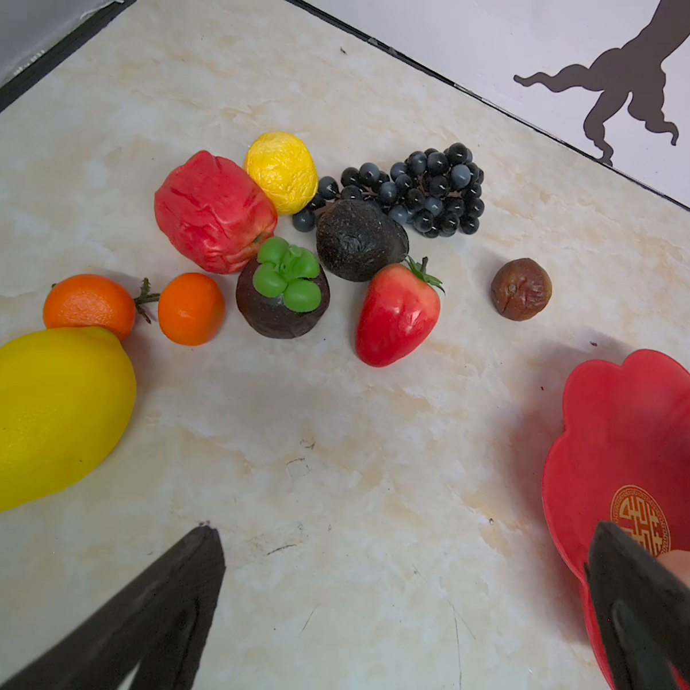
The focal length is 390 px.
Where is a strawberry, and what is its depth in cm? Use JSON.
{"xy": [401, 312], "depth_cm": 27.7}
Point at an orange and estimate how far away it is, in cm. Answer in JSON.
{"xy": [190, 305], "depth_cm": 23.5}
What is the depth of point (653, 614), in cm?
7.2
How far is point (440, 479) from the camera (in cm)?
27.8
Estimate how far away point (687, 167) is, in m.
0.573
